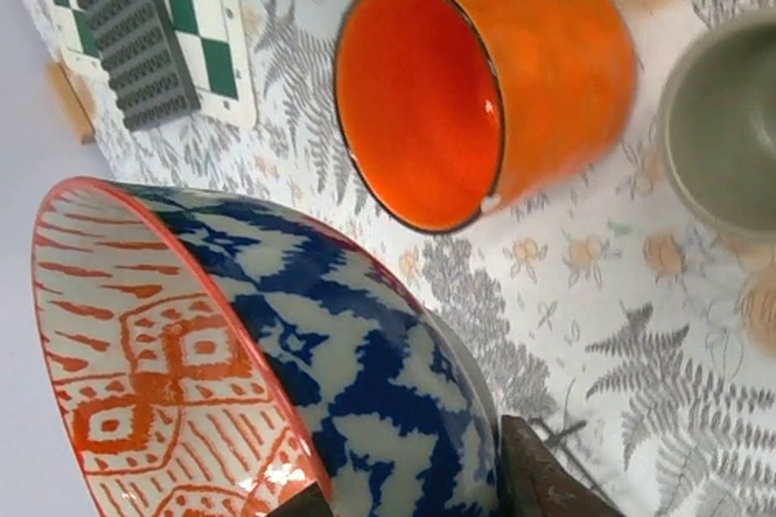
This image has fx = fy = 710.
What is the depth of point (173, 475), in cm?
16.5
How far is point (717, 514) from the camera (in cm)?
33.9
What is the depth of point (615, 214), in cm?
31.1
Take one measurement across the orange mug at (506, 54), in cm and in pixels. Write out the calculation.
True span ≈ 11.2 cm
Endpoints: (343, 134), (611, 4)
Span in the image = √((611 − 343)² + (134 − 4)²) = 298 px
